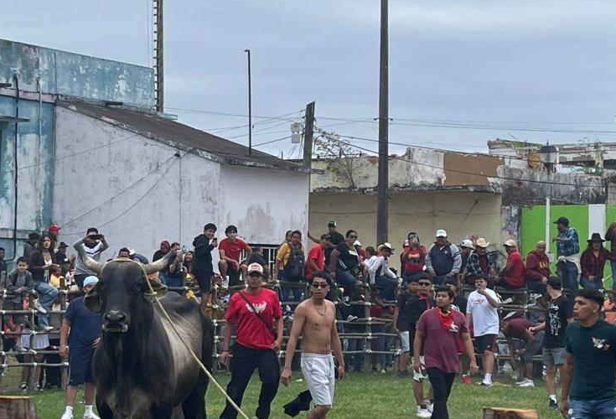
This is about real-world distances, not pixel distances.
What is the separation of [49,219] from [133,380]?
20.6 metres

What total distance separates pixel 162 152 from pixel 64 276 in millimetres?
9128

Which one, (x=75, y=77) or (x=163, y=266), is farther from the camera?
(x=75, y=77)

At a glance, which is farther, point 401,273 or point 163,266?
point 401,273

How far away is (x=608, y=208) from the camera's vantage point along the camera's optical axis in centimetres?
4057

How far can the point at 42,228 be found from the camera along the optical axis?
31.1 meters

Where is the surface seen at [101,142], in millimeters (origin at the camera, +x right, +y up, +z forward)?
(-4991, 1632, 30964)

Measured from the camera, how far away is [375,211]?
42582 millimetres

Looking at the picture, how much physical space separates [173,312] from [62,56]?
2013 centimetres

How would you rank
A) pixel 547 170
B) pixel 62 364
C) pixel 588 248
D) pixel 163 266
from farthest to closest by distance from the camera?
1. pixel 547 170
2. pixel 588 248
3. pixel 62 364
4. pixel 163 266

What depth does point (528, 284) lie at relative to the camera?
24920 mm

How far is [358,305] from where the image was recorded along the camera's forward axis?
2464 centimetres

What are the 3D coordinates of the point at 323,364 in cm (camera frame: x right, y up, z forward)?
(17, -168, 1395)

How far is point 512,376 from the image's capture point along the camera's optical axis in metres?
23.9

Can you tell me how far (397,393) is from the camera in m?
20.4

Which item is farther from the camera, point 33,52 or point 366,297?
point 33,52

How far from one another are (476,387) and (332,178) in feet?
81.2

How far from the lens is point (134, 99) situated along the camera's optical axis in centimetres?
3440

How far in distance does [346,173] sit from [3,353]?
2637 centimetres

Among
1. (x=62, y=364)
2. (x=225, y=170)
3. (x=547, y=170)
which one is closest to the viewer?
(x=62, y=364)

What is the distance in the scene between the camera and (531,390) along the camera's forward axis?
69.9ft

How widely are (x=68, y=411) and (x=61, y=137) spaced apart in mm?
16014

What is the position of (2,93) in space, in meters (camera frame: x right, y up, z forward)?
(-7.13, 2.71, 29.74)
